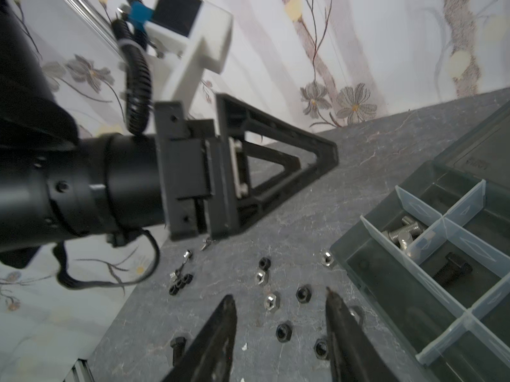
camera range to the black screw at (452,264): 23 centimeters
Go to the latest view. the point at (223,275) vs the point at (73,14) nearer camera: the point at (223,275)
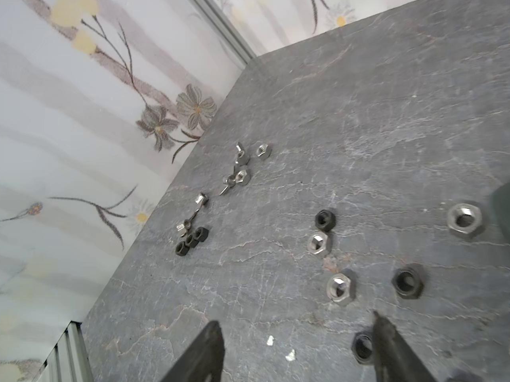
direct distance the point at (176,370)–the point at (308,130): 37 centimeters
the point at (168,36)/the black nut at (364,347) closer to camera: the black nut at (364,347)
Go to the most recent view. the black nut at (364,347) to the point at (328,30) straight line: 53 centimeters
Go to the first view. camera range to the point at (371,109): 50 centimeters
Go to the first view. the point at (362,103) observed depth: 50 centimeters
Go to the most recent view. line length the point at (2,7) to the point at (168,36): 27 centimeters
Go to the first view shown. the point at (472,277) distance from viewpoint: 22 centimeters
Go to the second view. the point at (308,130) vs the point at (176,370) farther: the point at (308,130)
